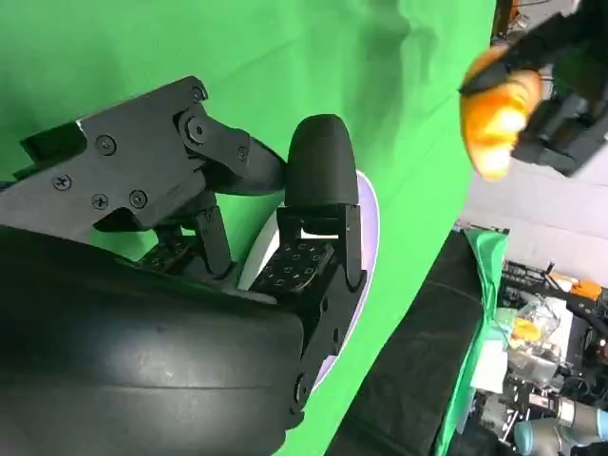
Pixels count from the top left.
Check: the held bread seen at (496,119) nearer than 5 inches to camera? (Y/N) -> N
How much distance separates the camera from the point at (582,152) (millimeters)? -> 254 millimeters
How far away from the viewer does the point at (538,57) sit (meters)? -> 0.257 meters
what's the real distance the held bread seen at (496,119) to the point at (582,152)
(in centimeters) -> 6.1 centimeters
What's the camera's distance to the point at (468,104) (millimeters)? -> 276 millimeters
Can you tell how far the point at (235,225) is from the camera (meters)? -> 0.218 meters
